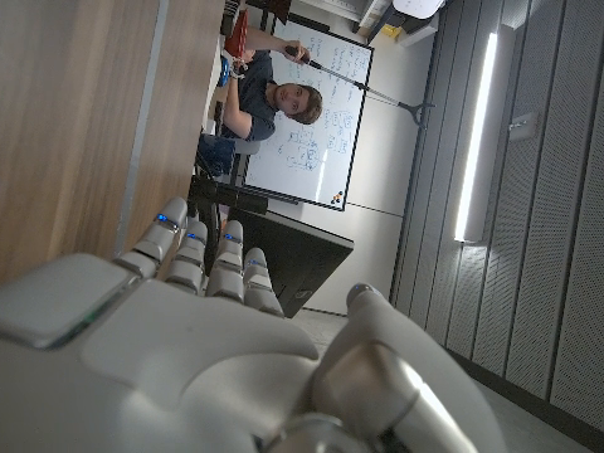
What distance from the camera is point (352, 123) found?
2.151 meters

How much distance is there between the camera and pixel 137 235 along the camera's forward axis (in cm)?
26.5

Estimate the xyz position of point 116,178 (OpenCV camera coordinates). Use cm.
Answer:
(-13.8, -3.3, 19.8)

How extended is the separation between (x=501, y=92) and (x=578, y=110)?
44.1 cm

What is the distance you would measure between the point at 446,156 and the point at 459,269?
2.649 ft

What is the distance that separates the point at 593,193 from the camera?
4.254 ft

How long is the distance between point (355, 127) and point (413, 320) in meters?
1.406

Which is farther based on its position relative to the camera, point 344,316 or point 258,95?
point 344,316

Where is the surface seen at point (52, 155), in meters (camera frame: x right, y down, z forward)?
(-0.121, -0.032, 0.127)

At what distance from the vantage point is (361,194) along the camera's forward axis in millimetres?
2446

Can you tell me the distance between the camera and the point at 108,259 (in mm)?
210

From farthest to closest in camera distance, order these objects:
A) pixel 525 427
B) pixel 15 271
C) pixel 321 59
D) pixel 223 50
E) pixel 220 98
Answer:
1. pixel 321 59
2. pixel 525 427
3. pixel 220 98
4. pixel 223 50
5. pixel 15 271

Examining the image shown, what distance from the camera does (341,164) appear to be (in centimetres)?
212.6

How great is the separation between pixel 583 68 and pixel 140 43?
1.966 m

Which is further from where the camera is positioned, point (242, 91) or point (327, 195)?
point (327, 195)

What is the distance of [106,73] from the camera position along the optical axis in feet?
0.523

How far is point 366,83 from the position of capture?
2.184 metres

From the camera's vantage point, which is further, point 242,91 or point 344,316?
point 344,316

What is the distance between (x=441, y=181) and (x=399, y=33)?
4.125 ft

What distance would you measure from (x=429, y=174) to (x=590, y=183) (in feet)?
3.448

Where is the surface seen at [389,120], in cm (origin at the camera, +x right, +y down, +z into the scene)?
(74.7, -84.9, 250.8)

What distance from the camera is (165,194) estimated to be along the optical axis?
332mm

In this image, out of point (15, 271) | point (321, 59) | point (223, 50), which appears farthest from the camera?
point (321, 59)
